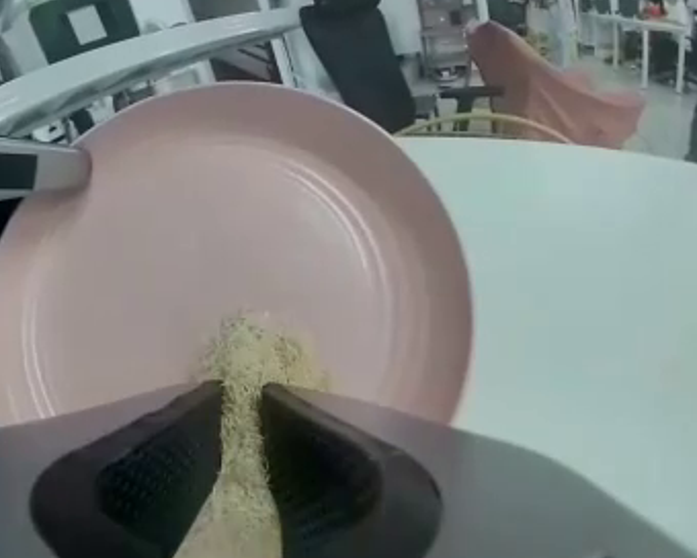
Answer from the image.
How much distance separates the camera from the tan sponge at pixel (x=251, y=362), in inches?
4 inches
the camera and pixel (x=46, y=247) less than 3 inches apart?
no
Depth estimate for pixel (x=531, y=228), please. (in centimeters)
25 centimeters
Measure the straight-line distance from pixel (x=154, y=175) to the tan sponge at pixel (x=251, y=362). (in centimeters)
13 centimeters
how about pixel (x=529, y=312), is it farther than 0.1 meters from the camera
yes
